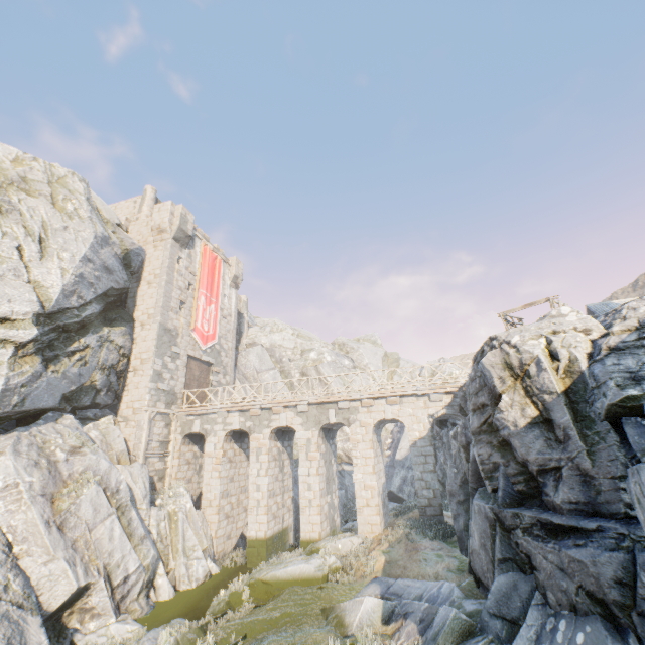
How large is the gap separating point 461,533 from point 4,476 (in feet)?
53.6

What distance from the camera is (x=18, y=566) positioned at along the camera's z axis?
10094 millimetres

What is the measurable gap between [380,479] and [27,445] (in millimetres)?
15916

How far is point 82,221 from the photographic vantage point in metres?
17.0

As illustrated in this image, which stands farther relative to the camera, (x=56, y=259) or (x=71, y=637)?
(x=56, y=259)

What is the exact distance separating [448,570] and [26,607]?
42.5 feet

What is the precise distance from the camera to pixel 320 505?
16.8 meters

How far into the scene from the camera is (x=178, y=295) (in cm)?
2291

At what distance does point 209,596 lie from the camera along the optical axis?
13906mm

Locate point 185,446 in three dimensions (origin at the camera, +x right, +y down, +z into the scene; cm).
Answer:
(-872, 795, 2059)

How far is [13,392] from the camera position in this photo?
11859mm

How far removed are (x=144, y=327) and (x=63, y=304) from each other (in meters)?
6.57

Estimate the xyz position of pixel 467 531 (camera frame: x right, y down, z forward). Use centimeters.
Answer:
(519, 750, 1157)

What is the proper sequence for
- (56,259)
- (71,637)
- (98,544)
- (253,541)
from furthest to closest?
1. (253,541)
2. (56,259)
3. (98,544)
4. (71,637)

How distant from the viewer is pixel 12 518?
1069cm

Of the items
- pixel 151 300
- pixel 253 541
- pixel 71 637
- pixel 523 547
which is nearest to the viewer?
pixel 523 547

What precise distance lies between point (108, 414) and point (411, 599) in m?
17.6

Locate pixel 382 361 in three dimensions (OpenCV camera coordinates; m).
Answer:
(7.79, 5.04, 41.88)

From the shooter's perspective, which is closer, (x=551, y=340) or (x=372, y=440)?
(x=551, y=340)

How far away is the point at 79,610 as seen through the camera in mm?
11016

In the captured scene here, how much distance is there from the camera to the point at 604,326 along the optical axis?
7.67m

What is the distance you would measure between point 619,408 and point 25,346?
18.6 metres

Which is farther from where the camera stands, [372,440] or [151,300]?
[151,300]
